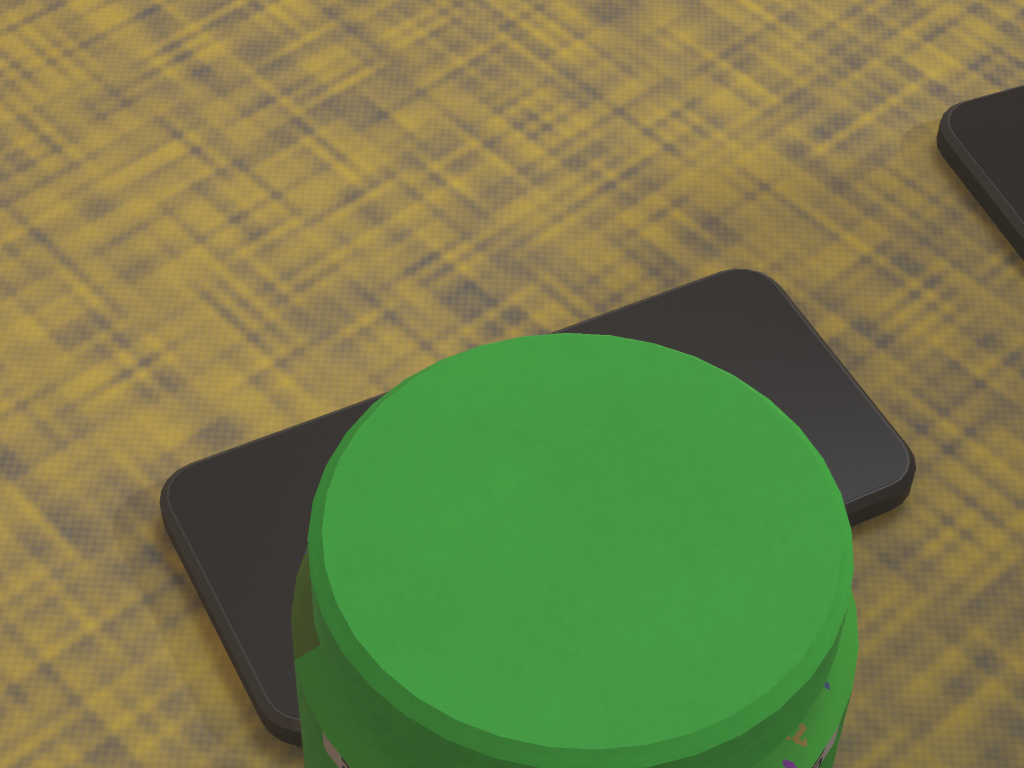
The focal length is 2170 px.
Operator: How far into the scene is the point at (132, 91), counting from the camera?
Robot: The camera is 0.52 m from the point at (132, 91).
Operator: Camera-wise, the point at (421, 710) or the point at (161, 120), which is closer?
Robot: I'd say the point at (421, 710).
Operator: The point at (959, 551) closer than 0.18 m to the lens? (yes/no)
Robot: No
